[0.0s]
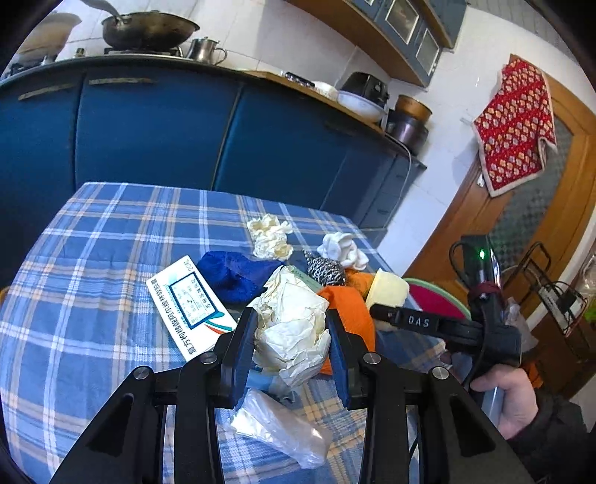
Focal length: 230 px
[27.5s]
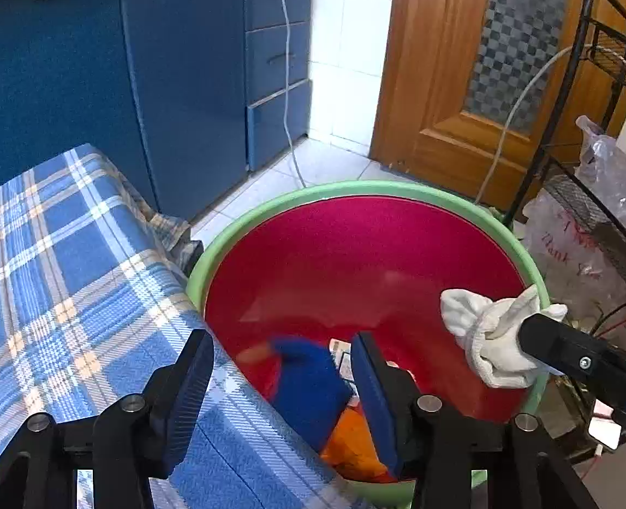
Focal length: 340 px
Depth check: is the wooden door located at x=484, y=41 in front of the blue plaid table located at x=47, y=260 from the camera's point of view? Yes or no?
no
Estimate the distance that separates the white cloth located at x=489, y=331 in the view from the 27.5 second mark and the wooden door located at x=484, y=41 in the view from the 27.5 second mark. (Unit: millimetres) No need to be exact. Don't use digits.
one thousand forty-three millimetres
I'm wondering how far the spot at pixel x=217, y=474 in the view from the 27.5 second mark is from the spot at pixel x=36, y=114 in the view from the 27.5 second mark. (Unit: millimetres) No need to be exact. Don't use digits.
six hundred millimetres
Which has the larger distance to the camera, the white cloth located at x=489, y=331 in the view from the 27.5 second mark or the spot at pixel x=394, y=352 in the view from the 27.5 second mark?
the spot at pixel x=394, y=352 in the view from the 27.5 second mark
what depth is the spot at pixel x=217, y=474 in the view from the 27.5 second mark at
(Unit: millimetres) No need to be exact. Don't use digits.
one hundred seven millimetres
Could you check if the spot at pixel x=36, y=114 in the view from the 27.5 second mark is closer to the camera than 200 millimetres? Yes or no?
no
